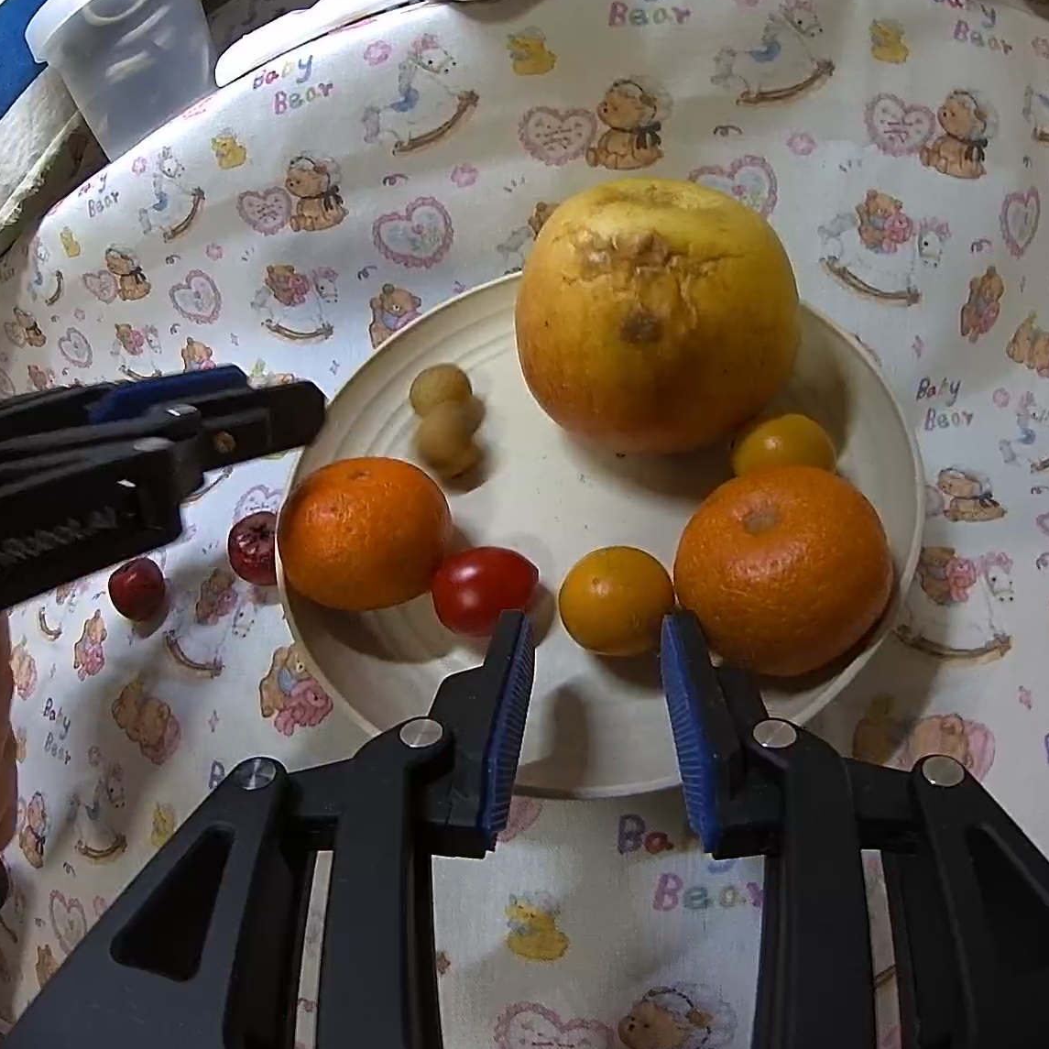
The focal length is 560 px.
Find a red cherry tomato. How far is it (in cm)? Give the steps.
Location: (482, 588)
Opposite edges: (437, 616), (523, 557)
Span in the image = √((523 - 437)² + (616 - 557)²) = 104 px
Actual span ≈ 2.7 cm
Distance from the camera = focal length · actual span / span in the image = 560 · 2.7 / 104 = 14.5 cm
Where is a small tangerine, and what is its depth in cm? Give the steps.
Location: (617, 599)
Opposite edges: (593, 654), (636, 548)
Span in the image = √((636 - 593)² + (654 - 548)²) = 114 px
Actual span ≈ 2.6 cm
Distance from the camera = focal length · actual span / span in the image = 560 · 2.6 / 114 = 12.8 cm
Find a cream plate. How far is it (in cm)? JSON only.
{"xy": [865, 377], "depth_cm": 16.4}
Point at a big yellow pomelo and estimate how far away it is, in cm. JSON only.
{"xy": [656, 315], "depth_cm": 12.9}
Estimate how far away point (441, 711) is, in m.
0.086
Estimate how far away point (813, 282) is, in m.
0.203
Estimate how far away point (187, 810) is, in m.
0.123
